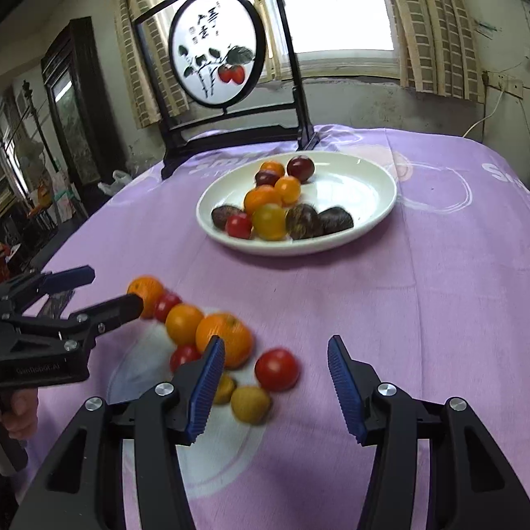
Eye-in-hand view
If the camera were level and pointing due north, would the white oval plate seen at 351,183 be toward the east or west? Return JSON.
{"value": "east"}
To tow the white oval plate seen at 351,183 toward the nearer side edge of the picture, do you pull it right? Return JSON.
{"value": "yes"}
